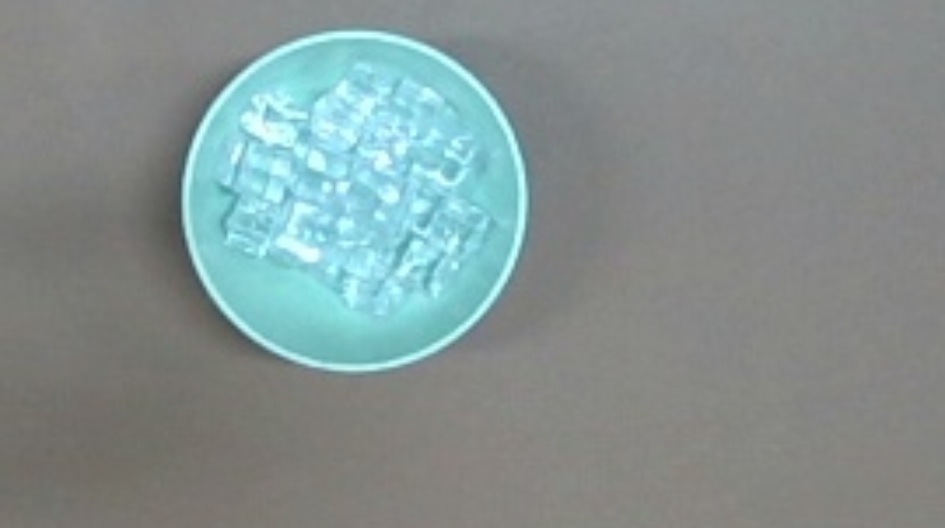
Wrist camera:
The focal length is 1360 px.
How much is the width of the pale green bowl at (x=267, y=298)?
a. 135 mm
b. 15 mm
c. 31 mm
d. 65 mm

a

